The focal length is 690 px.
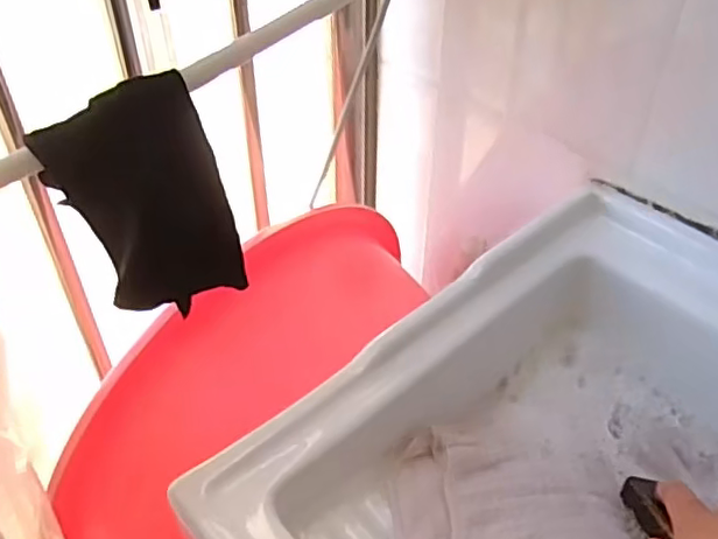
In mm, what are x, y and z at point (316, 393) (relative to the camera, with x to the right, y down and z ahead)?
(-33, 98, 540)

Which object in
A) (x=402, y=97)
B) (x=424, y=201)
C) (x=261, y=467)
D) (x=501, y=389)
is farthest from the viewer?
(x=424, y=201)

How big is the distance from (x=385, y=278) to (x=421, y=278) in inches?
14.23

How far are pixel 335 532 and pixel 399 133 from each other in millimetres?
607

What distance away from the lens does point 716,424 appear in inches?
24.34

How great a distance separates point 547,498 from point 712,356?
21.2cm

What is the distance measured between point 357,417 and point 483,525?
0.12 m

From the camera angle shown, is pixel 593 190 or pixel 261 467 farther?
pixel 593 190

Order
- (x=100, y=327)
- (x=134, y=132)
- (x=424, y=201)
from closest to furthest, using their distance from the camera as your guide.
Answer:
(x=134, y=132)
(x=100, y=327)
(x=424, y=201)

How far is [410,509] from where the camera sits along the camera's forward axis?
20.67 inches

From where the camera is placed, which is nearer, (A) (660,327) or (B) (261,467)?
(B) (261,467)

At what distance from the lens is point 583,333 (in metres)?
0.67

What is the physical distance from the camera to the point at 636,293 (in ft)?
2.17

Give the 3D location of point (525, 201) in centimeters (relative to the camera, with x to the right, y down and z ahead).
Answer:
(19.0, -7.8, 78.4)

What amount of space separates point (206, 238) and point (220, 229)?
0.038 ft

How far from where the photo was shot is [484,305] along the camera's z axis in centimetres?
60.7

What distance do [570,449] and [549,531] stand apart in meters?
0.09

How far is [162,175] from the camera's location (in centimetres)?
45.4

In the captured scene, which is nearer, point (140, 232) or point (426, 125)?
point (140, 232)

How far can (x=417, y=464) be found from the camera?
563 millimetres

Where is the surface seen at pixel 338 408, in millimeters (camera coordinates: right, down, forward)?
(-16, 108, 532)

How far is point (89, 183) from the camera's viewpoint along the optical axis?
1.441ft

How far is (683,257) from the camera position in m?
0.64
